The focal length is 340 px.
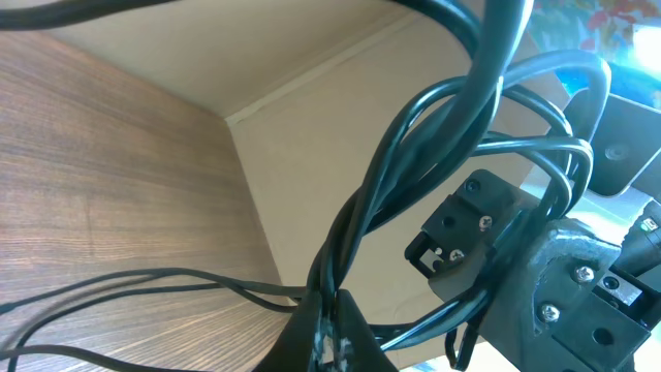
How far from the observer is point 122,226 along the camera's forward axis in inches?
20.29

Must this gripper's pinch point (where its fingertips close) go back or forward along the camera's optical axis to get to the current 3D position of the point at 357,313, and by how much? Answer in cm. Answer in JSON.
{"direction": "back", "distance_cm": 1.9}

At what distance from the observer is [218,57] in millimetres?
755

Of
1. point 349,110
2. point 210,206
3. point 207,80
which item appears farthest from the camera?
point 349,110

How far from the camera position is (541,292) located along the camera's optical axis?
0.14 meters

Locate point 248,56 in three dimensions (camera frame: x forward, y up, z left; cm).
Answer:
(78.8, 30.8, 19.5)

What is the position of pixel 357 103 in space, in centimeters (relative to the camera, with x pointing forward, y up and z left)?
(87.9, 21.7, -7.0)

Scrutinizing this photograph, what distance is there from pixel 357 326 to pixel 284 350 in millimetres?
17

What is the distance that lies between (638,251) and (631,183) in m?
0.04

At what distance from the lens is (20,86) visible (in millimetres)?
462

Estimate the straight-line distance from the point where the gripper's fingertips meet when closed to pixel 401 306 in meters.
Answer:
0.76

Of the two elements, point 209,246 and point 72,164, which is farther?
point 209,246

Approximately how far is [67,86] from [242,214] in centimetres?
43.9

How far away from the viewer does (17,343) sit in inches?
13.57

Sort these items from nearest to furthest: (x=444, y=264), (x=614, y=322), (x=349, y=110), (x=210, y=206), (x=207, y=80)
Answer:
(x=614, y=322) → (x=444, y=264) → (x=210, y=206) → (x=207, y=80) → (x=349, y=110)

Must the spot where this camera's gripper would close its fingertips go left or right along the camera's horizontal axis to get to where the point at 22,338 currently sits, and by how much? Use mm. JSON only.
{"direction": "left", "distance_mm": 324}

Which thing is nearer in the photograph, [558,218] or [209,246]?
[558,218]

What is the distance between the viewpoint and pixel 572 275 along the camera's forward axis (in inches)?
5.42

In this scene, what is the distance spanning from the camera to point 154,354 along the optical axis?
47.3 cm

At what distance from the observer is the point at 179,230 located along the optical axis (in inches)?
24.55

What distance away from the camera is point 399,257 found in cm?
80.5

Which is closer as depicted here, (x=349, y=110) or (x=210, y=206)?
(x=210, y=206)

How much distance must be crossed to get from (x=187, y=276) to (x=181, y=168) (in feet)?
0.78

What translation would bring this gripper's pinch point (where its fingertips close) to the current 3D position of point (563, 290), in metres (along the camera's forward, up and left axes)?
(0.043, -0.010, -0.098)

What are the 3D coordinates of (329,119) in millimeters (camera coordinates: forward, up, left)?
(897, 180, 3)

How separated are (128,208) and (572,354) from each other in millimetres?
591

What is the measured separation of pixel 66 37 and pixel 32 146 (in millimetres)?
243
